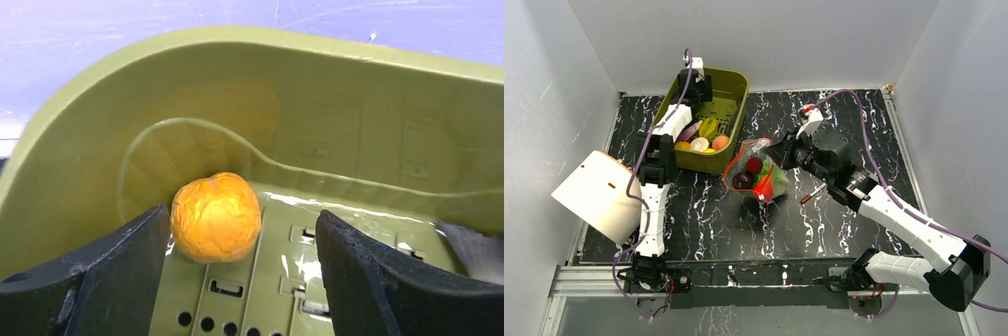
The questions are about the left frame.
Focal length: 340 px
**find the forward offset of the orange ball at (217, 217) from the fingertips along the tool axis
(Unit: centimetres) Answer in a sentence.**
The forward distance from the fingertips along the tool axis to the orange ball at (217, 217) is 2.1 centimetres.

**How much farther forward along the gripper's pointing direction is the olive-green bin at (357, 102) than the fingertips? (Unit: centimetres) Answer in a sentence.**
Ignoring sideways offset, the olive-green bin at (357, 102) is ahead of the fingertips along the approach axis by 3.2 centimetres.

**Are you pointing at the olive-green bin at (357, 102) closely enough that the miss is under 3.4 centimetres?**
Nope

**side-to-side offset of the orange ball at (217, 217) from fingertips
(Unit: centimetres) Answer in a sentence.**
The off-center distance of the orange ball at (217, 217) from the gripper centerline is 1.4 centimetres to the left.

